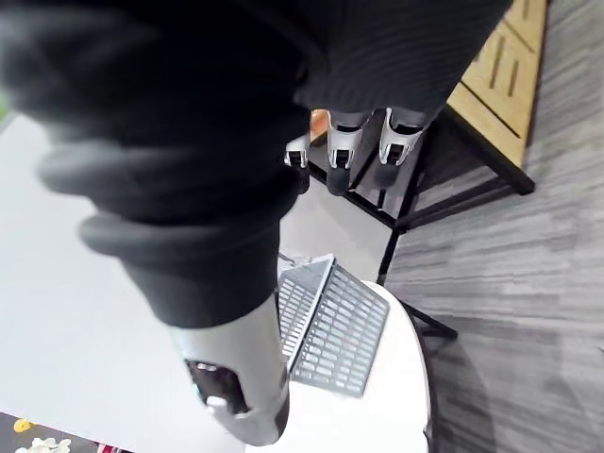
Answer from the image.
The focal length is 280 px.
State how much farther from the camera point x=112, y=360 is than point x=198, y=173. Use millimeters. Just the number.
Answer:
861
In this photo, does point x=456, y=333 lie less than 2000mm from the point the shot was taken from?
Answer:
yes
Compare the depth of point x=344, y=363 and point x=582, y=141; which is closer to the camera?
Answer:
point x=344, y=363
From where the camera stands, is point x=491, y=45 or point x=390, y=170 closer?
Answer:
point x=390, y=170
